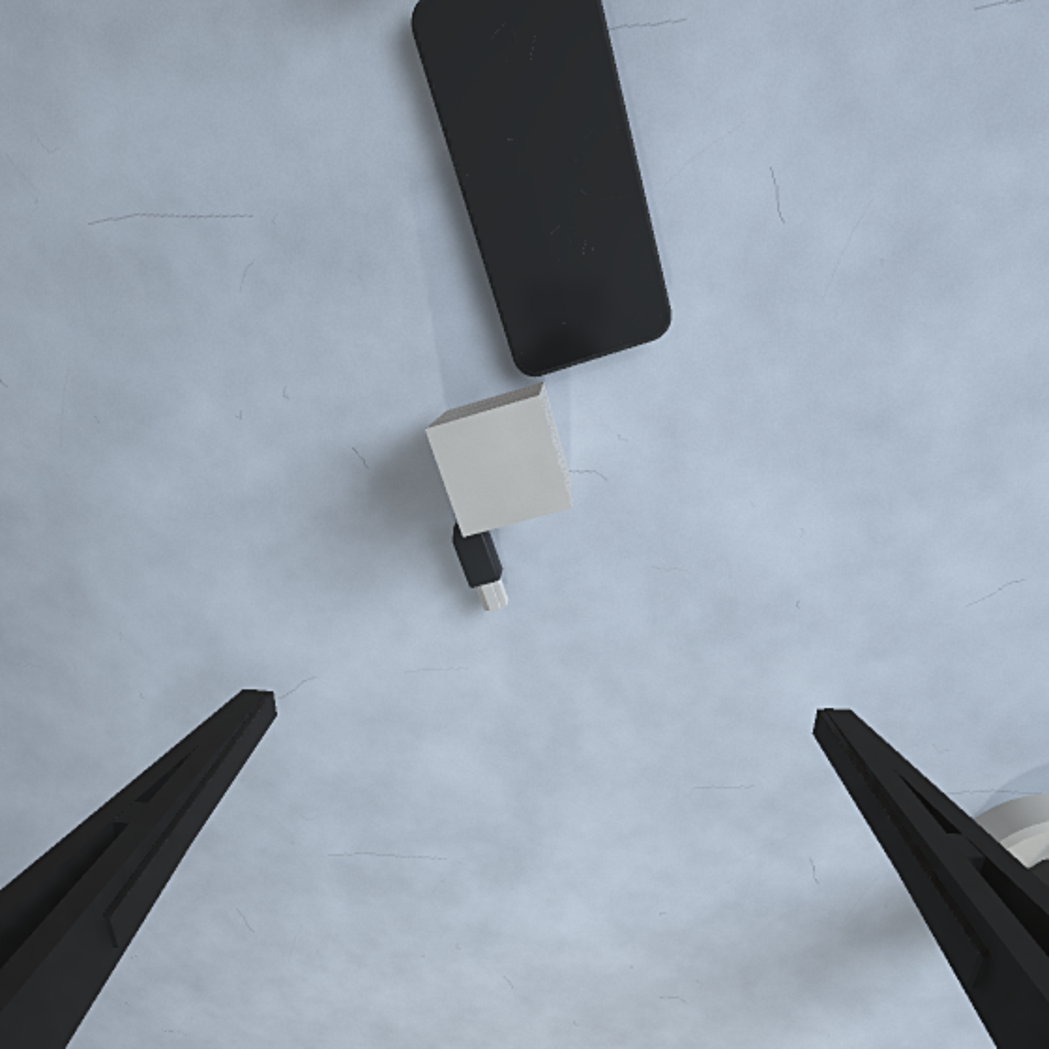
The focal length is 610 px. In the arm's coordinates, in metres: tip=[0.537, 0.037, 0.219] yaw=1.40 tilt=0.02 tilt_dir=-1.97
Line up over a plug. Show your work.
Plug: pixel (482, 566)
Spot straight below the gripper: (556, 453)
Error right in the image ~ -0.033 m
Error up in the image ~ -0.062 m
Image right, in the arm's axes = (cos(yaw), sin(yaw)) = (cos(1.40), sin(1.40)) = (0.170, 0.985)
Image up, in the arm's axes = (-sin(yaw), cos(yaw)) = (-0.985, 0.170)
Move = error right * image right + error up * image up = -0.033 * (0.170, 0.985) + (-0.062) * (-0.985, 0.170) = (0.055, -0.043) m
New position = tip + move = (0.537, 0.037) + (0.055, -0.043) = (0.592, -0.006) m
Length of the move = sqrt(0.055**2 + (-0.043)**2) = 0.070 m
Lined up already (within 0.02 m)? 0.070 >= 0.02, so no
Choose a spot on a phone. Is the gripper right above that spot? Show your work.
Phone: pixel (546, 175)
Spot straight below the gripper: (556, 453)
Error right in the image ~ -0.007 m
Error up in the image ~ 0.100 m
Image right, in the arm's axes = (cos(yaw), sin(yaw)) = (cos(1.40), sin(1.40)) = (0.170, 0.985)
Image up, in the arm's axes = (-sin(yaw), cos(yaw)) = (-0.985, 0.170)
Move = error right * image right + error up * image up = -0.007 * (0.170, 0.985) + 0.100 * (-0.985, 0.170) = (-0.100, 0.010) m
New position = tip + move = (0.537, 0.037) + (-0.100, 0.010) = (0.437, 0.047) m
Length of the move = sqrt((-0.100)**2 + 0.010**2) = 0.100 m
Lined up (within 0.02 m)? 0.100 >= 0.02, so no
